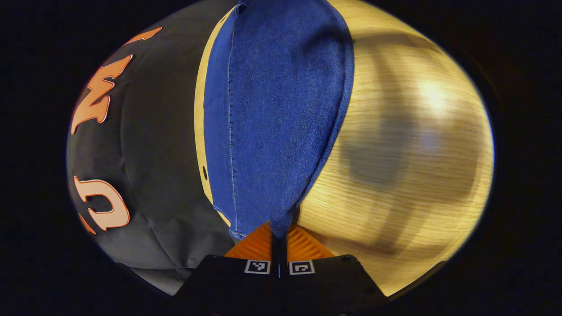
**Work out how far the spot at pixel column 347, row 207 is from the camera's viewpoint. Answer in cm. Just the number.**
9.0

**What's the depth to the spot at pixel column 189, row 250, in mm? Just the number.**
399

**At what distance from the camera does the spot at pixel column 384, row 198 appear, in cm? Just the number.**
6.9

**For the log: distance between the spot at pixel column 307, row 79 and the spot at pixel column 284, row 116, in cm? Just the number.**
4.0

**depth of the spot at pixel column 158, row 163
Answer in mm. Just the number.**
452

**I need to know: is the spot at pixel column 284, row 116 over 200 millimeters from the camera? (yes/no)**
no

